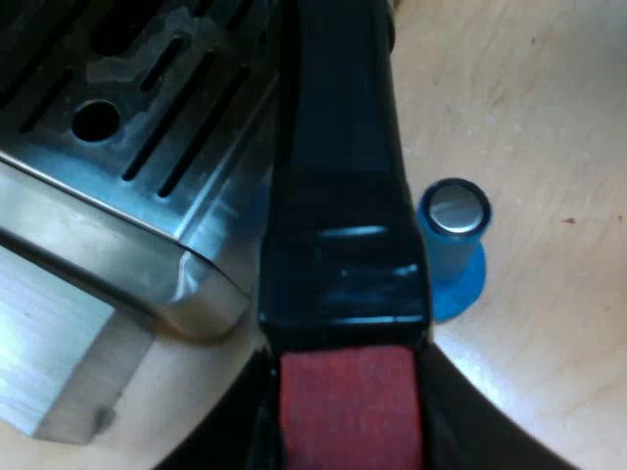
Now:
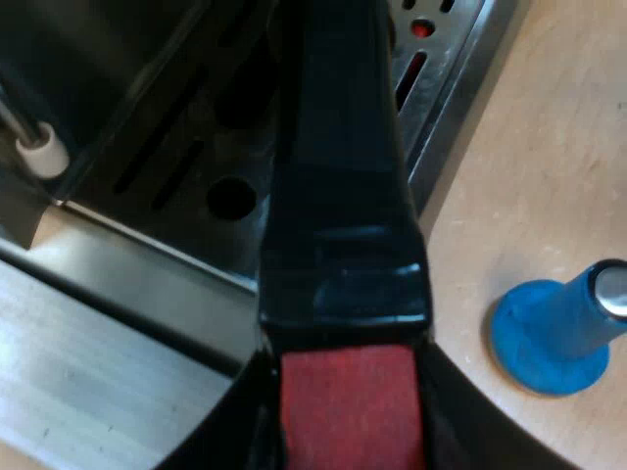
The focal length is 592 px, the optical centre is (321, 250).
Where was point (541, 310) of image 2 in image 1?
hidden
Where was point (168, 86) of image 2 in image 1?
[47, 18]
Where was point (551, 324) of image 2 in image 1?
hidden
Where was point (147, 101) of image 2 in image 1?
[26, 32]
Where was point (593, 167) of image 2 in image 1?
[498, 101]
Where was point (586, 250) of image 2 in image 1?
[480, 182]
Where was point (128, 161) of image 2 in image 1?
[1, 88]
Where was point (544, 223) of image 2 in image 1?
[441, 157]
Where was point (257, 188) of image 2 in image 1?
[122, 111]
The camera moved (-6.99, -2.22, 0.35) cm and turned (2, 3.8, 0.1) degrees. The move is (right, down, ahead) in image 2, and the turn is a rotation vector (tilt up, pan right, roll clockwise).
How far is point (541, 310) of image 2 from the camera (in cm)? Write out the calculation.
Same point in image 1: hidden, so can't triangulate
Depth ≈ 24.5 cm
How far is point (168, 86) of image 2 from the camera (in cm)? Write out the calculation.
Same point in image 1: (47, 18)
Lens distortion: small
Without the rotation = (47, 18) rotated by (-2, -3.8, -0.1) degrees = (1, 35)
Disparity in x = 1 - 168 = -167 px
Pixels from centre = 1 - 321 = -320 px
Depth = (focal length × move right - pixels from centre × move ahead) / disparity = (592 × (-6.99) - (-320) × 0.35) / (-167) = (-4138.08 - (-112)) / (-167) = -4026.08 / (-167) = 24.1 cm
